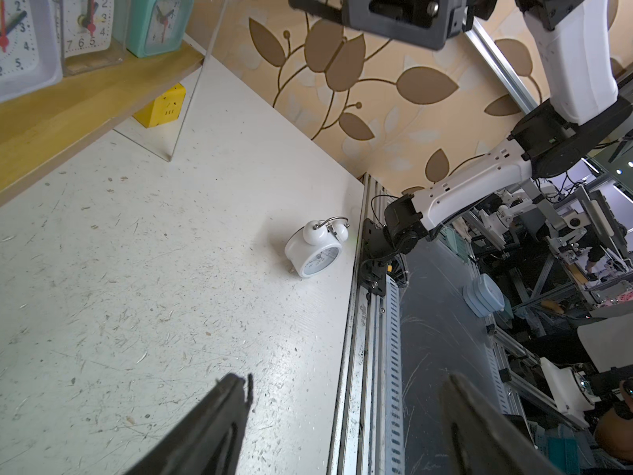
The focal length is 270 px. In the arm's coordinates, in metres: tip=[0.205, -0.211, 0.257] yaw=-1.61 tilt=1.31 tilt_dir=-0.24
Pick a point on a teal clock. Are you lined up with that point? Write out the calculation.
Teal clock: at (157, 17)
Where the gripper would land, going straight down: (179, 463)
Gap right in the picture ~ -0.168 m
Gap up in the picture ~ 0.256 m
Picture right, in the arm's axes = (cos(yaw), sin(yaw)) = (cos(-1.61), sin(-1.61)) = (-0.039, -0.999)
Picture up, in the arm's axes = (-sin(yaw), cos(yaw)) = (0.999, -0.039)
Move = gap right * picture right + gap up * picture up = -0.168 * (-0.039, -0.999) + 0.256 * (0.999, -0.039) = (0.262, 0.158) m
Target = tip + move = (0.205, -0.211) + (0.262, 0.158) = (0.467, -0.053) m
Distance to move = sqrt(0.262**2 + 0.158**2) = 0.306 m
Lined up (within 0.02 m)? 0.306 >= 0.02, so no
